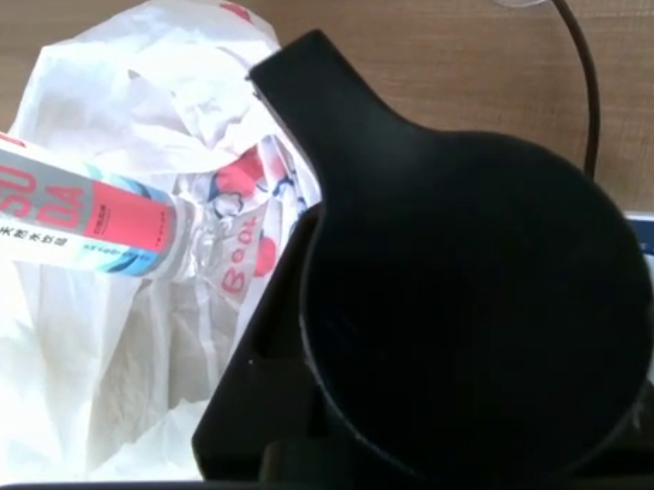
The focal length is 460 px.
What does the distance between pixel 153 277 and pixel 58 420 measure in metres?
0.120

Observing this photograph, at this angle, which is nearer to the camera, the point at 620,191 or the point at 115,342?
the point at 620,191

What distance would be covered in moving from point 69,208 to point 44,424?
168 mm

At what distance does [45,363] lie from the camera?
1.069 ft

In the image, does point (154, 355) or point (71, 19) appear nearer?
point (154, 355)

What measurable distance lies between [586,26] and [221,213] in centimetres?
25.5

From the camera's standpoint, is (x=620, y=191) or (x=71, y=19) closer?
(x=620, y=191)

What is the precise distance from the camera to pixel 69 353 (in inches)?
13.08

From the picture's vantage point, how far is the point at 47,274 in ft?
1.064

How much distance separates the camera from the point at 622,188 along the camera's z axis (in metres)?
0.210

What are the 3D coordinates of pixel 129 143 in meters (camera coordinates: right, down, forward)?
(-0.130, -0.068, 0.314)

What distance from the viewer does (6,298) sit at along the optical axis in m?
0.326

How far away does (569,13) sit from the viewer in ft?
0.775

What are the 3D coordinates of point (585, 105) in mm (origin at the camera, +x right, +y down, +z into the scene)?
(135, -73, 226)

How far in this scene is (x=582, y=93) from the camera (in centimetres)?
22.8

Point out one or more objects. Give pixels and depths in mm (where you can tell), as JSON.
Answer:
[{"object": "bag", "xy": [69, 369], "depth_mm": 333}, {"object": "bottle", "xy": [41, 199], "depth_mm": 221}, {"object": "thin black cable", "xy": [591, 88]}]

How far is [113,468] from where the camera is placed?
1.078 feet

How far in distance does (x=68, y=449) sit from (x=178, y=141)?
0.224 metres
